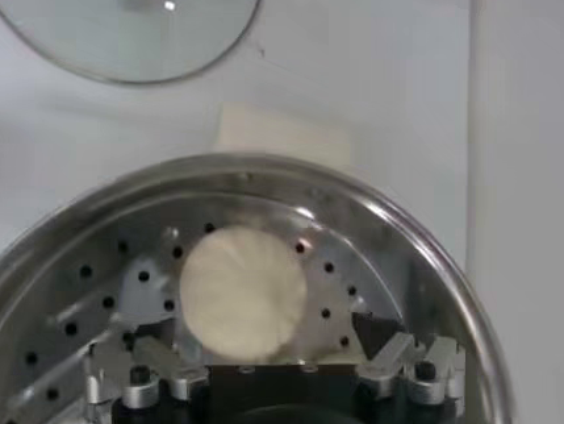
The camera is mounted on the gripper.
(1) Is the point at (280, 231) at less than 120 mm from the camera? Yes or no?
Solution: no
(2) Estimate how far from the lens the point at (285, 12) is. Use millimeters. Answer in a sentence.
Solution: The camera is separated from the point at (285, 12) by 481 mm.
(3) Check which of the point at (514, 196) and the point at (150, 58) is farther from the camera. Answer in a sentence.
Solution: Looking at the point at (514, 196) and the point at (150, 58), the one further back is the point at (514, 196).
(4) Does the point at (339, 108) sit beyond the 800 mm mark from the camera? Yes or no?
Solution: no
